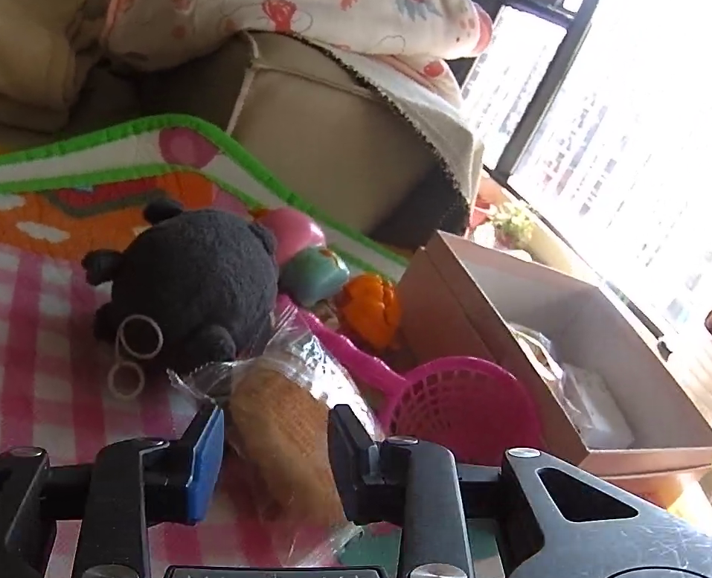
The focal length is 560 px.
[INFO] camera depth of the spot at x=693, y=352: 150.1 cm.
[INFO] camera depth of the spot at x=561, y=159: 265.5 cm.
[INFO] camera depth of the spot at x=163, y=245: 23.1 cm.
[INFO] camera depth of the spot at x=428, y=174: 50.1 cm.
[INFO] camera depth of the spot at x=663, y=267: 219.5 cm.
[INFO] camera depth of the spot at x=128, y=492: 7.8 cm.
